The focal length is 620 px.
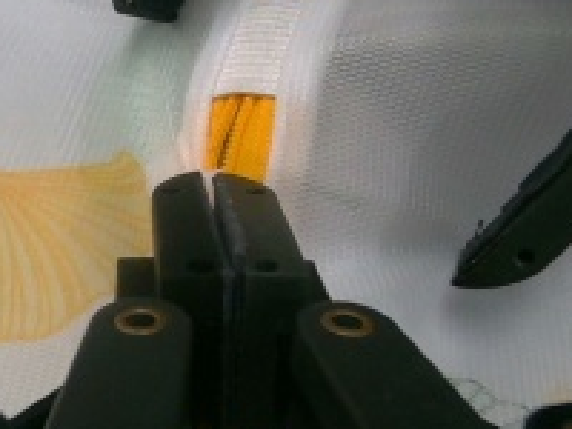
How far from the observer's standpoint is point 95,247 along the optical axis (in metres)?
0.108

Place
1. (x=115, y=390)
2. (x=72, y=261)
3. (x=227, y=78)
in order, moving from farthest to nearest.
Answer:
1. (x=227, y=78)
2. (x=72, y=261)
3. (x=115, y=390)

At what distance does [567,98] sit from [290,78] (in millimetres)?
50

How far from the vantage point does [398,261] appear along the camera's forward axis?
0.121 metres

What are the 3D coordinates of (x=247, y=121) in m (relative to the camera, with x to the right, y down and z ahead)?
(-0.008, -0.018, 0.122)

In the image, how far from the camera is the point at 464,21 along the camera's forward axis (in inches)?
4.96

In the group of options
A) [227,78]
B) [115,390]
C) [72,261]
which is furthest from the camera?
[227,78]

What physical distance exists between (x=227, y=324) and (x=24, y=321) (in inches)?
1.62

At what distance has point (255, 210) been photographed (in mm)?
95

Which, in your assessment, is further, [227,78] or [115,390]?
[227,78]

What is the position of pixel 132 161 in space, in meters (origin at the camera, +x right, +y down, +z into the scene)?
(-0.030, -0.010, 0.118)

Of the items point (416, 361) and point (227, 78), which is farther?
point (227, 78)

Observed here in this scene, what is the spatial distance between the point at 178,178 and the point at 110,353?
0.055 metres

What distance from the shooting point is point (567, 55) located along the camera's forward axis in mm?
124

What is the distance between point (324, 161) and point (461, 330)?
4.0cm

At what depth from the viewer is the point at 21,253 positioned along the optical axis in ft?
0.342

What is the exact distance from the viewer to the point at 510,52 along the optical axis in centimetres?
12.4

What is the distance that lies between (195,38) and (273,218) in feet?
0.196

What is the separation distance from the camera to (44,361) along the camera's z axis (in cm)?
9.7

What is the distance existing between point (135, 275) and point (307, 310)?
2.7cm

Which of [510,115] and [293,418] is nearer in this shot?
[293,418]

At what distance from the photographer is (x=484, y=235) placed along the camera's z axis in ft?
0.359

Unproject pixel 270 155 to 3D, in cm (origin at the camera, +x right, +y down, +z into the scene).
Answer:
(-0.4, -1.1, 12.1)
